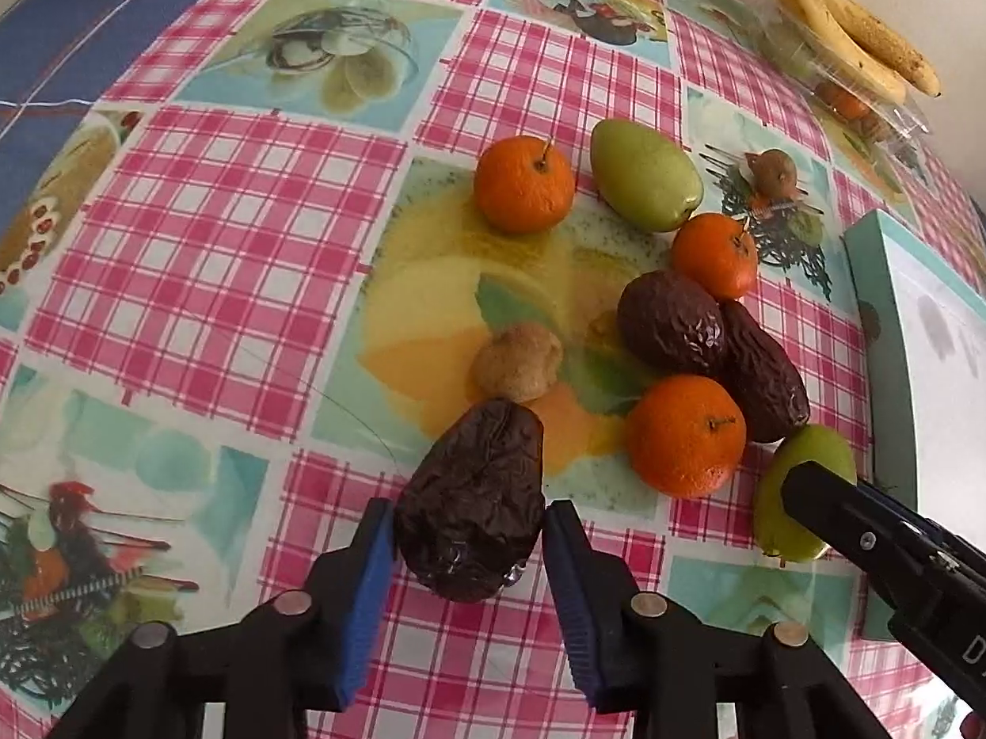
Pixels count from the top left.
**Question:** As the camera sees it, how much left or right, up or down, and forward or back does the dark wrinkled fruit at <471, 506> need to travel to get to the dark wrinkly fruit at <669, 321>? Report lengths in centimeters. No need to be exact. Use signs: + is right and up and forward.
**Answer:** +6, +5, +3

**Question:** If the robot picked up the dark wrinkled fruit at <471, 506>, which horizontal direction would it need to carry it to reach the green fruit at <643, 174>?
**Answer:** right

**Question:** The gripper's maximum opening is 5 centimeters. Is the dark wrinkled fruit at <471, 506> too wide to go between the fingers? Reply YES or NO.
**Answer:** NO.

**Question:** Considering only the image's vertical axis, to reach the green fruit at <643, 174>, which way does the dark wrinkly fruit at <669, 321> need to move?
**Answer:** up

